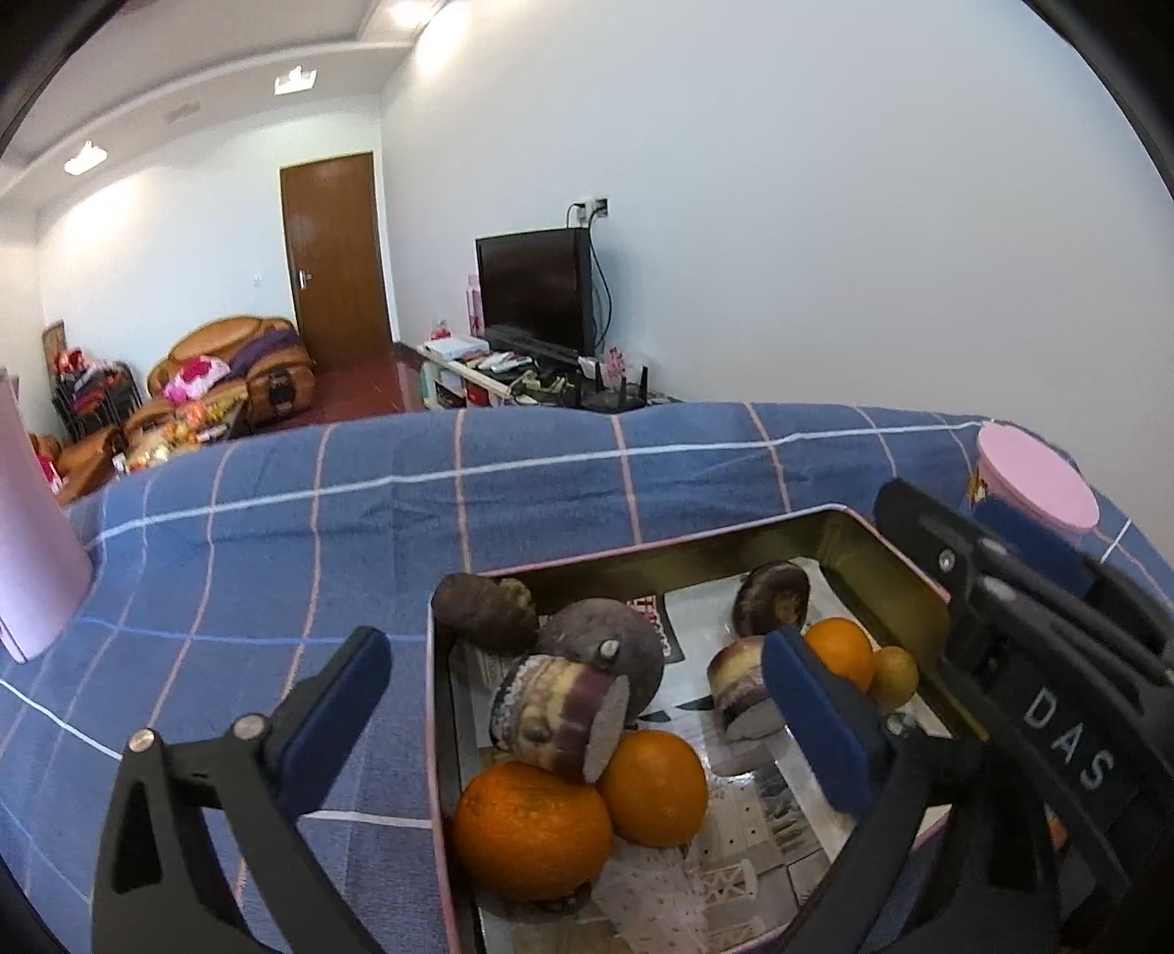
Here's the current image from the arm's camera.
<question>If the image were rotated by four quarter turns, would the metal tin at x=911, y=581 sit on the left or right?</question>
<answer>Right.</answer>
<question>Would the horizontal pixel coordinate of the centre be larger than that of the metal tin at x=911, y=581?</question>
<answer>No.</answer>
